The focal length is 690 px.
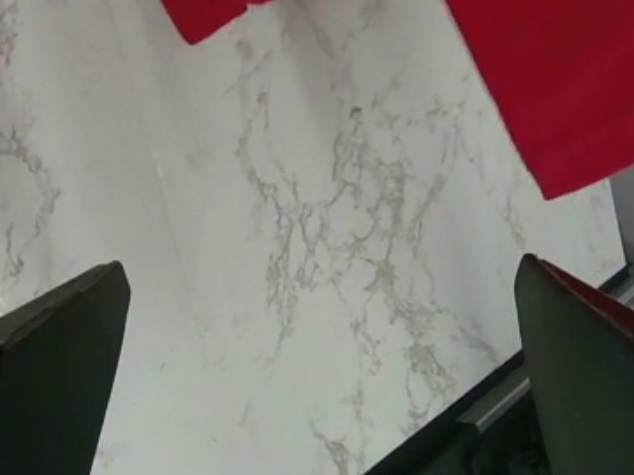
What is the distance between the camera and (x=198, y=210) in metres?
0.380

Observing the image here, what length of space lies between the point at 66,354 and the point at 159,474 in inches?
10.59

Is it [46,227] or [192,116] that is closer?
[46,227]

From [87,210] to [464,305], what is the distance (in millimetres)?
310

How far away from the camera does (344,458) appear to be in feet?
1.468

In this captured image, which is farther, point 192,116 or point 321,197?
point 321,197

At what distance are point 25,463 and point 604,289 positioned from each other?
693 millimetres

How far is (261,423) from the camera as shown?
405mm

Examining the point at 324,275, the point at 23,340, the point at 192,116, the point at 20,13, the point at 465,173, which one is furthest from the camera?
the point at 465,173

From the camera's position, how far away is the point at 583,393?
0.110 metres

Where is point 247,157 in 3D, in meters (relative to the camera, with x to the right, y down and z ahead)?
(-0.041, -0.047, 0.404)

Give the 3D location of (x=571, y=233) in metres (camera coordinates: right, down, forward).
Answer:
(0.244, -0.005, 0.658)

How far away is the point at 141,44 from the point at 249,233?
121 millimetres

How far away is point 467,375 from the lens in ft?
1.760

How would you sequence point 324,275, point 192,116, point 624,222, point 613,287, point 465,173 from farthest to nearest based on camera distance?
1. point 624,222
2. point 613,287
3. point 465,173
4. point 324,275
5. point 192,116

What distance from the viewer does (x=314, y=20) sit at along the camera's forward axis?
0.443 metres

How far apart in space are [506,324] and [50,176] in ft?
1.279

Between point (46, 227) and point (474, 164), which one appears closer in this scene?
point (46, 227)

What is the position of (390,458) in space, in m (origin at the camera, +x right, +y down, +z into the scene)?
(0.050, 0.149, 0.477)

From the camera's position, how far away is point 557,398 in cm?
12.3

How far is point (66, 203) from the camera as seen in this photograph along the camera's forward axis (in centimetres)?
33.1

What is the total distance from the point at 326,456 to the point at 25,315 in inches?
13.89

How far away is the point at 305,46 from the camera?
1.436ft
